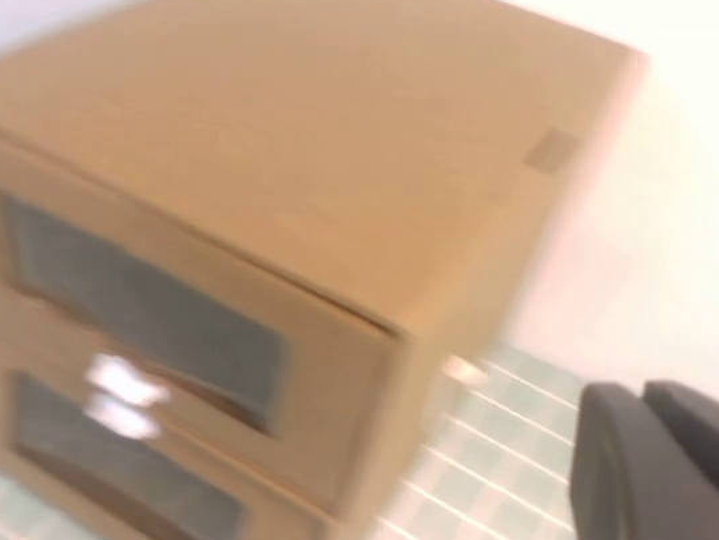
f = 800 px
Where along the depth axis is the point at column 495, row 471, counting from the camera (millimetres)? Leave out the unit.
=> 644
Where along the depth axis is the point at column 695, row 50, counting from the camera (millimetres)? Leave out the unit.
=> 538
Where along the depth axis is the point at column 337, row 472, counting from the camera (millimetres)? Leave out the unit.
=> 398
